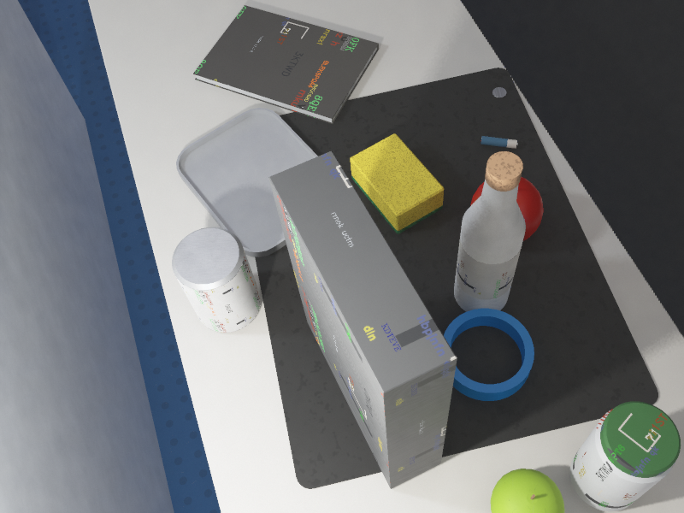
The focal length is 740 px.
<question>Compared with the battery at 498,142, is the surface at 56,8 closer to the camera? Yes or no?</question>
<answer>no</answer>
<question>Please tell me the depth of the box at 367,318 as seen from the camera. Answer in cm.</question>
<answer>51.5</answer>
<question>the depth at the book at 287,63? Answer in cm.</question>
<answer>100.6</answer>
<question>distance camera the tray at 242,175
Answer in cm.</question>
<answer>92.5</answer>
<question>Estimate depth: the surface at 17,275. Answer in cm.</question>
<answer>103.2</answer>
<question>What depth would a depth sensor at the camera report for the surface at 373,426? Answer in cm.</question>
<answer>62.9</answer>
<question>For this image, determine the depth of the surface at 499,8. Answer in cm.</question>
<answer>166.2</answer>
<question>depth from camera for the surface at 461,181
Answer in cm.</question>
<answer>89.9</answer>
